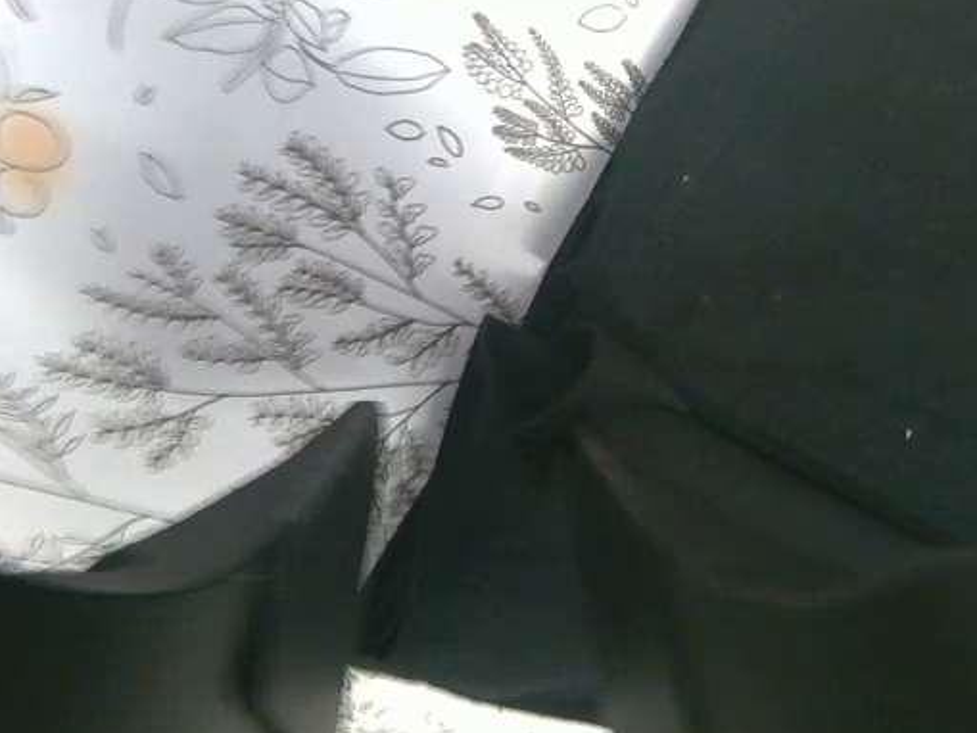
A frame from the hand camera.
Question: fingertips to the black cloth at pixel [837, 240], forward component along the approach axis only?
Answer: 0.034 m

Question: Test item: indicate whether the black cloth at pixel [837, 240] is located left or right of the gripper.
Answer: Right

